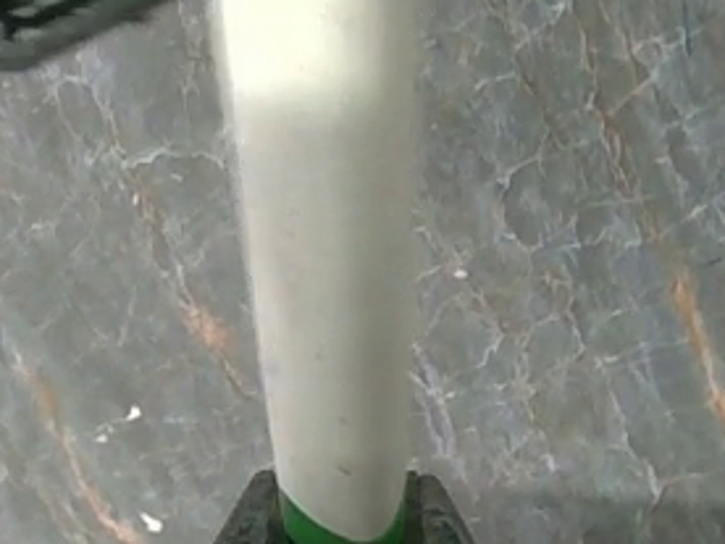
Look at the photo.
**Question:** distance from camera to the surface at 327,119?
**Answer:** The camera is 6.7 cm from the surface at 327,119.

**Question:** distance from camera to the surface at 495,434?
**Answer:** The camera is 34.3 cm from the surface at 495,434.

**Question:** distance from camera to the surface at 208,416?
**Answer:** The camera is 40.6 cm from the surface at 208,416.

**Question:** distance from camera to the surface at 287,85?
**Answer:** The camera is 6.6 cm from the surface at 287,85.

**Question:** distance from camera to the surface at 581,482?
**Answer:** The camera is 33.1 cm from the surface at 581,482.

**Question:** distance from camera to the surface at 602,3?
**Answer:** The camera is 28.8 cm from the surface at 602,3.

